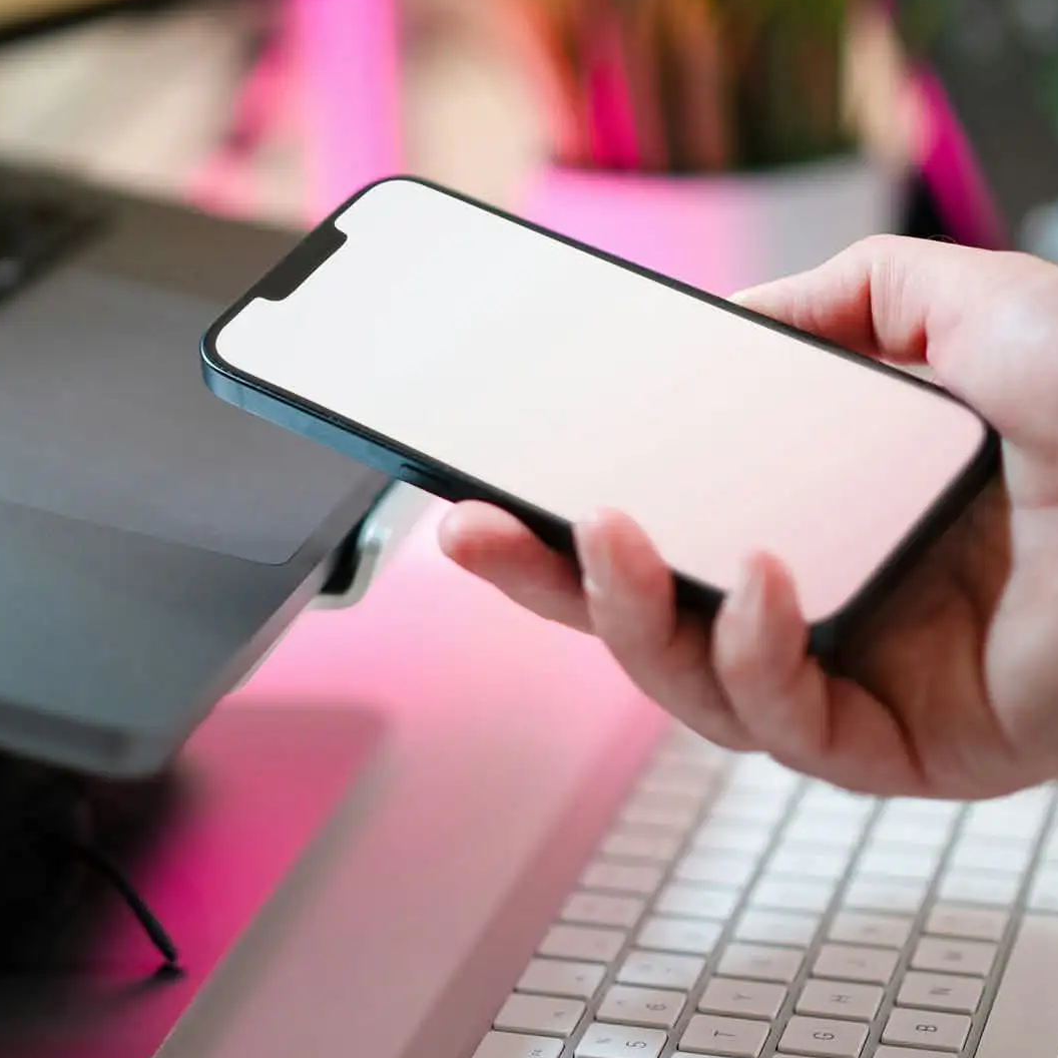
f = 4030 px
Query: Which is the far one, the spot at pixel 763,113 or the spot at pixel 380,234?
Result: The spot at pixel 763,113.
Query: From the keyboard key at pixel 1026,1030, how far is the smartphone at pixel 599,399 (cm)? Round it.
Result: ~15 centimeters.
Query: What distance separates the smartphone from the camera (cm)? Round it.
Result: ~80 centimeters.
